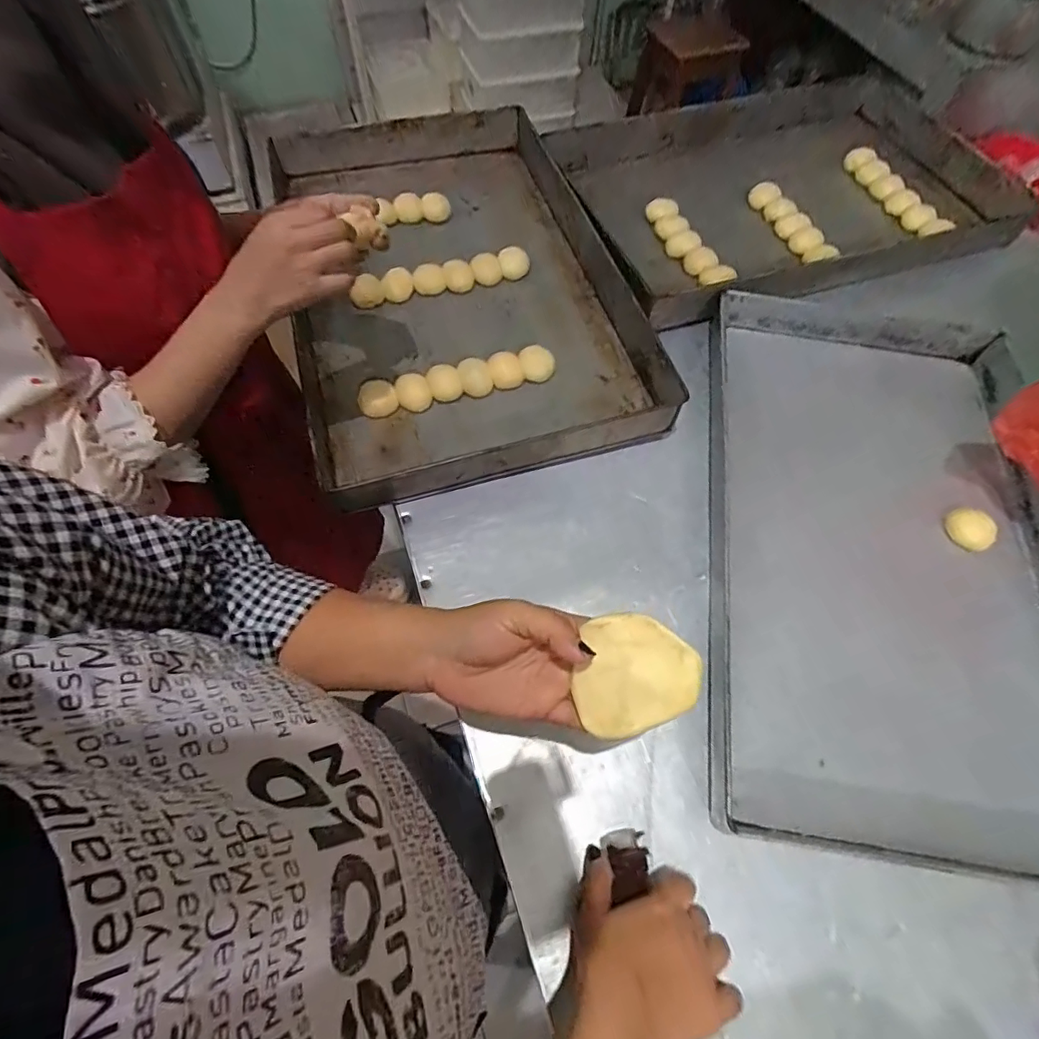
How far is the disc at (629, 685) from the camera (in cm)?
34.2
